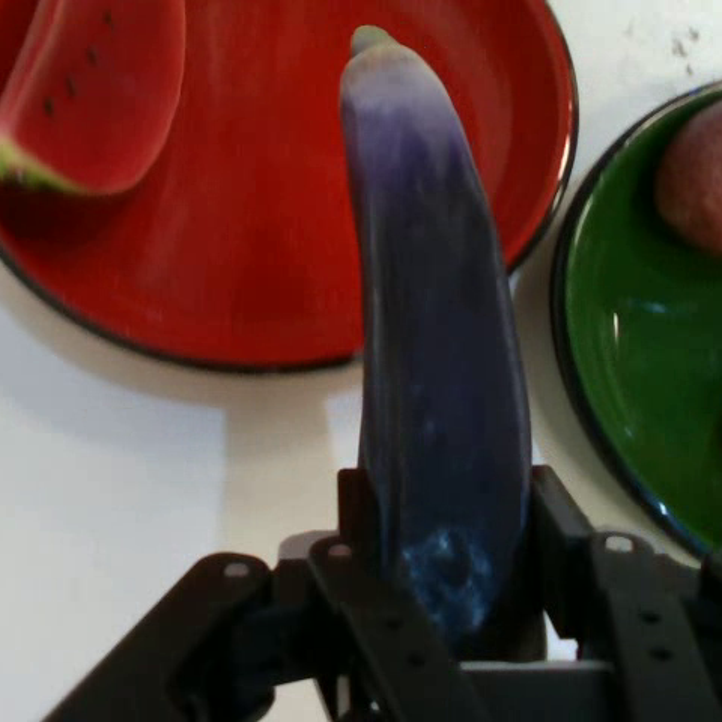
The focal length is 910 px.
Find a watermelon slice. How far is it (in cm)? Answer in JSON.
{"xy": [94, 91], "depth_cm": 32.4}
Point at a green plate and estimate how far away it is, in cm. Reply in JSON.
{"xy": [626, 333], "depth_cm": 35.2}
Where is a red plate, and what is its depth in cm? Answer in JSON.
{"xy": [251, 271], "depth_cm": 36.0}
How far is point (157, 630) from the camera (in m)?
0.116
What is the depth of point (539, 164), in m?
0.349
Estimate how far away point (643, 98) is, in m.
0.393
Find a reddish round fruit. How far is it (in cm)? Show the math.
Position in the image: (713, 175)
Edges: (707, 107), (707, 250)
Size in pixels = 250 - 107 = 143 px
Real size ≈ 5.4 cm
Depth = focal length * real size / size in pixels = 910 * 5.4 / 143 = 34.4 cm
